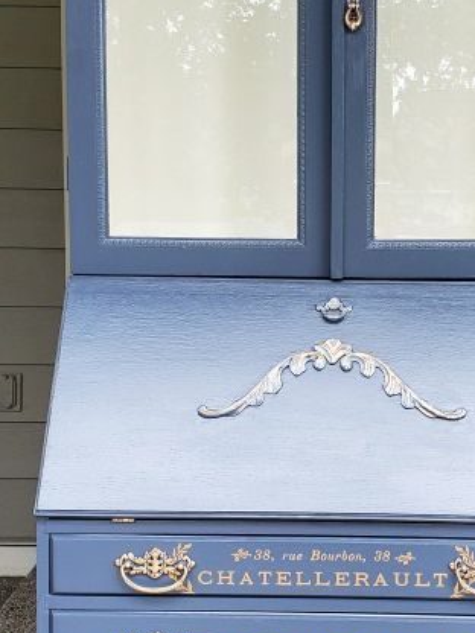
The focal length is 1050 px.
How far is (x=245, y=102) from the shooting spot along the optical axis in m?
1.69

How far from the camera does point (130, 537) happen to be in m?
1.58

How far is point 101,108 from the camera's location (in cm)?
168

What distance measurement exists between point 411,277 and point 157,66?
525mm

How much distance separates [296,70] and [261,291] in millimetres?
351

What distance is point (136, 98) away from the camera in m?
1.70

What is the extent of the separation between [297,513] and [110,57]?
0.77 metres

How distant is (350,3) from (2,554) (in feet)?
8.21

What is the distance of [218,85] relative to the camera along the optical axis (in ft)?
5.55

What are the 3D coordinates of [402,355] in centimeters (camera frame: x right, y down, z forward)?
(26, 6, 161)

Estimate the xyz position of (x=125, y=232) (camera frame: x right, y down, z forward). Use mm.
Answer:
(-174, -134, 1697)

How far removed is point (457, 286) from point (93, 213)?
586mm

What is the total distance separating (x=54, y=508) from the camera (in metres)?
1.57

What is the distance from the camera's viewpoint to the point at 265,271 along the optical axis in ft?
5.48

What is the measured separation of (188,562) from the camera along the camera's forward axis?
158cm

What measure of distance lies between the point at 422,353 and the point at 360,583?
0.36 metres

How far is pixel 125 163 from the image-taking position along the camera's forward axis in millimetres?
1697

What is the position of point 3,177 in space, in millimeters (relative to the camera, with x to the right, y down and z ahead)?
(-723, -435, 3384)
